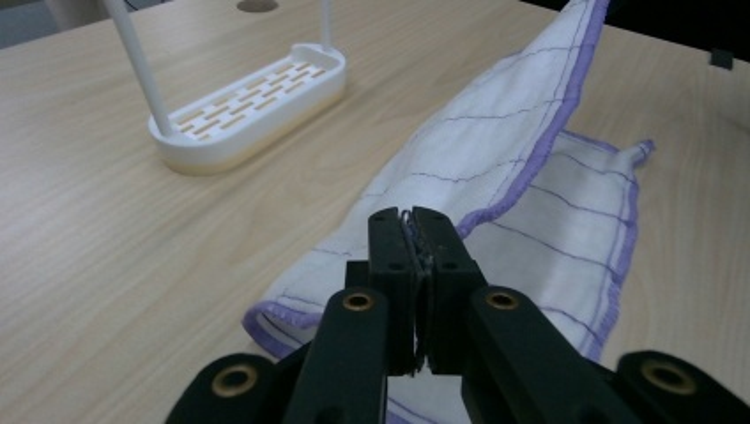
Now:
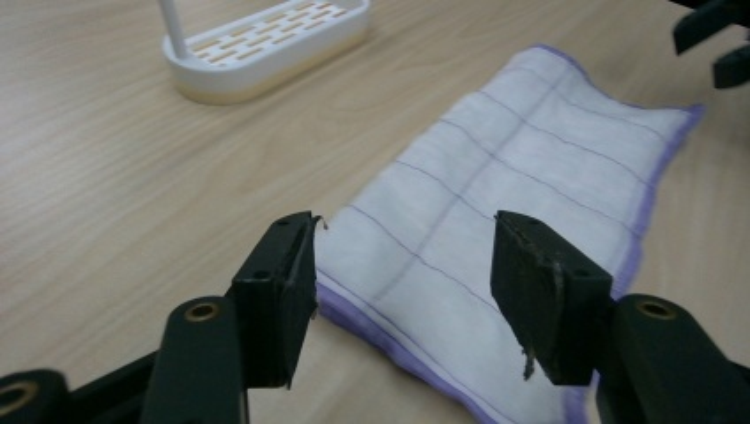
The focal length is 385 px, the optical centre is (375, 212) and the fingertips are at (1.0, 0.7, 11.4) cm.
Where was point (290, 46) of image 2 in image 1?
[271, 112]
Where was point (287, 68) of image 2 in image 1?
[270, 132]
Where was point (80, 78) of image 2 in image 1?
[69, 160]
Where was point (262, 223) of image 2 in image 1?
[252, 295]
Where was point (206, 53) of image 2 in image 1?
[190, 125]
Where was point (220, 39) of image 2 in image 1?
[204, 110]
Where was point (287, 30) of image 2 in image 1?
[268, 95]
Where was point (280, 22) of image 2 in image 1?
[261, 87]
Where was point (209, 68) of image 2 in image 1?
[193, 142]
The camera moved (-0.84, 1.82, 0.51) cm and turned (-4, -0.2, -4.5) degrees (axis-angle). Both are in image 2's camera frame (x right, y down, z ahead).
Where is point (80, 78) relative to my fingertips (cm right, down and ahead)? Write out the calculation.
Match in image 1: (69, 160)
Lens distortion: small
With the camera's turn undone = (69, 160) rotated by (4, 0.2, 4.5) degrees = (73, 108)
Disparity in y = 108 - 78 = 30 px
Pixels from centre = 108 - 212 = -104 px
Depth = (focal length * move down - pixels from centre * move ahead) / disparity = (385 * 1.82 - (-104) * 0.51) / 30 = (700.7 - (-53.04)) / 30 = 753.74 / 30 = 25.1 cm
Right of the camera ≈ -19.4 cm
Down from the camera ≈ -8.8 cm
From the fingertips = (right, down, depth) - fingertips = (-19.4, -8.8, 25.1) - (1.0, 0.7, 11.4) = (-20.4, -9.5, 13.7) cm
Between the fingers? no
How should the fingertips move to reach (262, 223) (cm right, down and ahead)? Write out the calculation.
Match in image 1: (252, 295)
Lens distortion: small
With the camera's turn undone = (252, 295) rotated by (4, 0.2, 4.5) degrees = (250, 258)
Disparity in y = 258 - 223 = 35 px
Pixels from centre = 258 - 212 = 46 px
Depth = (focal length * move down - pixels from centre * move ahead) / disparity = (385 * 1.82 - 46 * 0.51) / 35 = (700.7 - 23.46) / 35 = 677.24 / 35 = 19.3 cm
Right of the camera = (x - centre x) * depth / focal length = (262 - 375) * 19.3 / 385 = -5.7 cm
Down from the camera = (y - centre y) * depth / focal length = (223 - 212) * 19.3 / 385 = 0.6 cm
From the fingertips = (right, down, depth) - fingertips = (-5.7, 0.6, 19.3) - (1.0, 0.7, 11.4) = (-6.7, -0.1, 7.9) cm
Between the fingers? no
